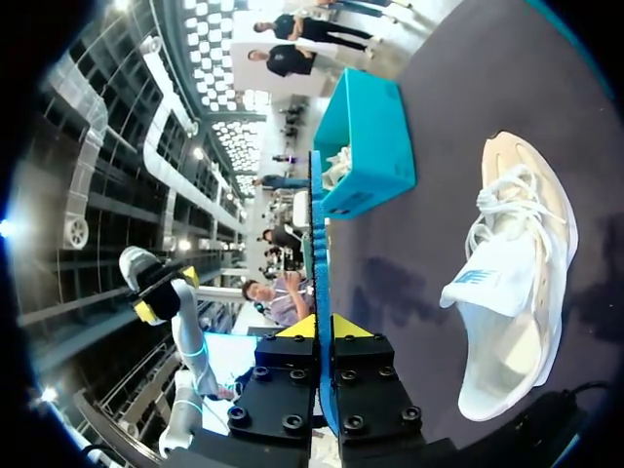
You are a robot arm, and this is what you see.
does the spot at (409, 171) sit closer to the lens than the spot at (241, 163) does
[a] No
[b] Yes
[b] Yes
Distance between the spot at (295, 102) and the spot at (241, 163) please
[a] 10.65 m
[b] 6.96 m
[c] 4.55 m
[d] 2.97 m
[d] 2.97 m
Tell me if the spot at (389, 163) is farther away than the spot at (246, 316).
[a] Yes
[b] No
[b] No
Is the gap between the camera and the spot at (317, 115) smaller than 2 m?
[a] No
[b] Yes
[a] No
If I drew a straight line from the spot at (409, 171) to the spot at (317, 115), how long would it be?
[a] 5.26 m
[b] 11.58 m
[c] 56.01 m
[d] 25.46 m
[a] 5.26 m
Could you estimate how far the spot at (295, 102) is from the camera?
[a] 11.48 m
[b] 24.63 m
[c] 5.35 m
[c] 5.35 m
